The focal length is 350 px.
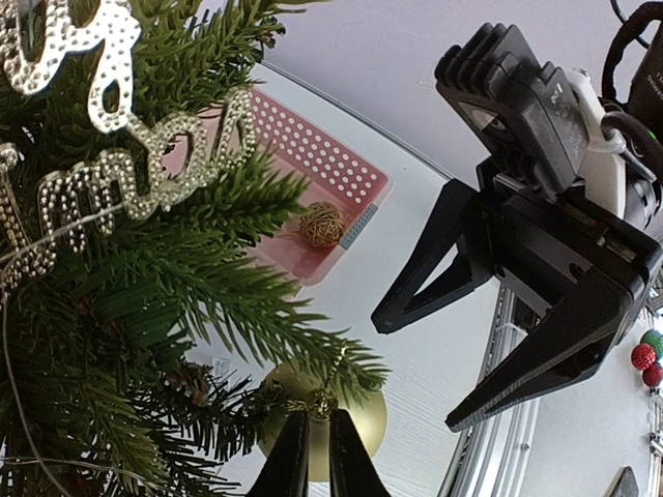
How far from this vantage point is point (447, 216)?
0.155 m

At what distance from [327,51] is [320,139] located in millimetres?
277

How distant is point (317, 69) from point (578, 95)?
64.8 centimetres

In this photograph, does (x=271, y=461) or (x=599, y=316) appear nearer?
(x=271, y=461)

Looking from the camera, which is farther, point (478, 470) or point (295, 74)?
point (295, 74)

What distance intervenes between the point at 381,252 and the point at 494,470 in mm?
329

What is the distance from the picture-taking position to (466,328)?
1.484 feet

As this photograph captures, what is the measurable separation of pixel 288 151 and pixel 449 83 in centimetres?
42.0

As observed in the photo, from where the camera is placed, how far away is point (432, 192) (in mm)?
586

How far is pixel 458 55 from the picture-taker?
0.276 feet

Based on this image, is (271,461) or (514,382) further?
(514,382)

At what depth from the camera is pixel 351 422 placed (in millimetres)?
82

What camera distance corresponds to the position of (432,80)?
559 mm

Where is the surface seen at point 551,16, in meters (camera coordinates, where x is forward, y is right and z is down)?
(0.389, 0.357, -0.353)

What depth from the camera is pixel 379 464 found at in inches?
12.59

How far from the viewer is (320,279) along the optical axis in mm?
321

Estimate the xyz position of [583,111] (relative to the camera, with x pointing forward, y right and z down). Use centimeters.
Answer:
(8.2, 8.0, -4.0)

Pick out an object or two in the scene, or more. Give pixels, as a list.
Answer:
- silver glitter script ornament (155,166)
